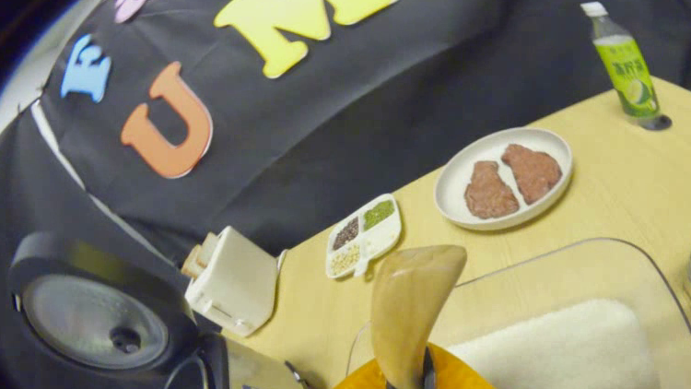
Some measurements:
What's the distance to point (451, 103) from the camera position? Round it.

about 56cm

Which object, point (308, 302) or point (503, 370), has more distance to the camera?

point (308, 302)

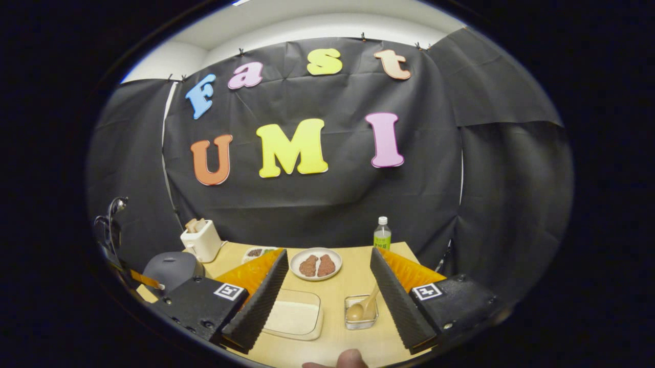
What's the distance to point (391, 238) from the camera position? Round it.

about 79cm

Which object, point (312, 291) or point (275, 230), has more distance to the camera?

point (275, 230)

